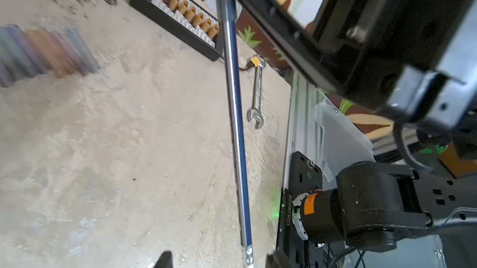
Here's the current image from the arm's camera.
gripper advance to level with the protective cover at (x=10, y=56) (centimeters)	16.8
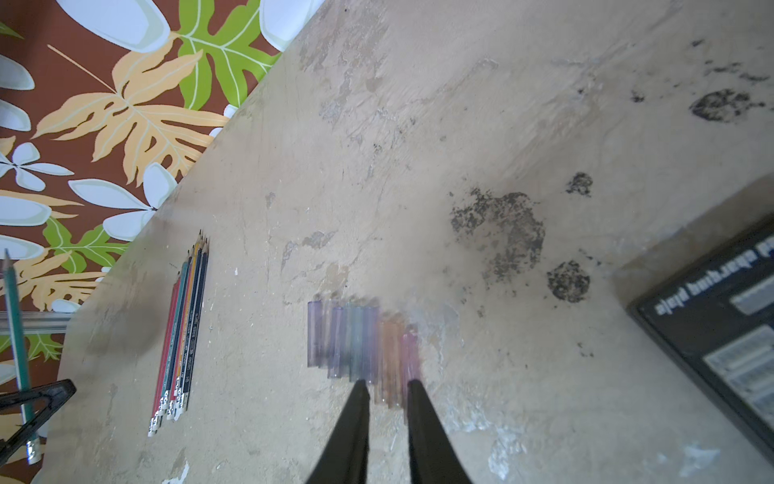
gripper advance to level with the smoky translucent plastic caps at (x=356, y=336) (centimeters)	8.3
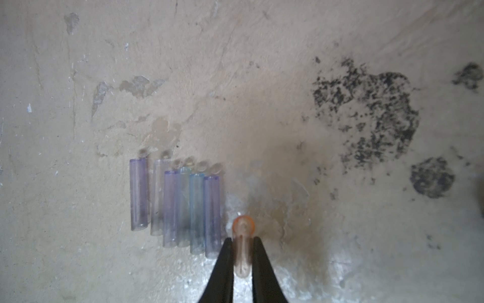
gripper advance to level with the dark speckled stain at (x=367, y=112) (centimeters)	3.0
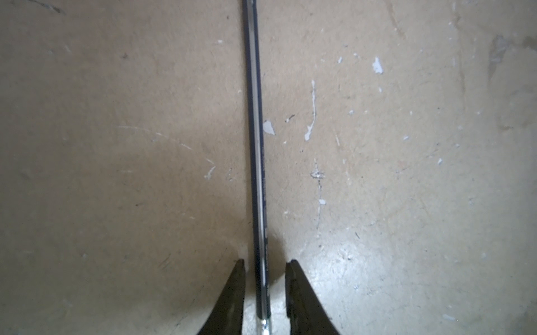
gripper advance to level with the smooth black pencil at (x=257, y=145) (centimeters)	2.9
